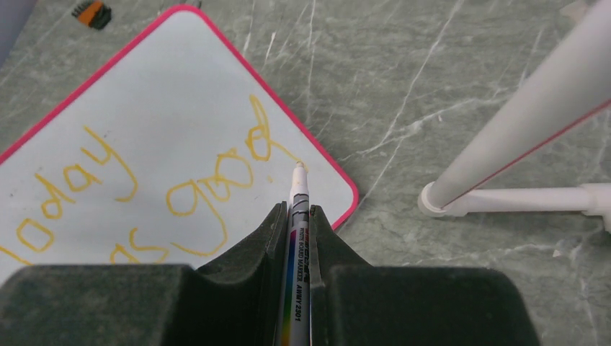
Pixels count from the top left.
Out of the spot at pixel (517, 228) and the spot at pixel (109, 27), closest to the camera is the spot at pixel (517, 228).
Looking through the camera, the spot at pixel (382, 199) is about 15.0 in away.
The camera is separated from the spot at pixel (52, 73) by 21.3 in.
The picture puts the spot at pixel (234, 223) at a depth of 13.1 in.
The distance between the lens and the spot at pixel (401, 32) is 17.2 in.
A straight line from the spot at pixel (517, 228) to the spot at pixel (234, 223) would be 12.3 in long.
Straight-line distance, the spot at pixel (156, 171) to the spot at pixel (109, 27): 15.6 in.
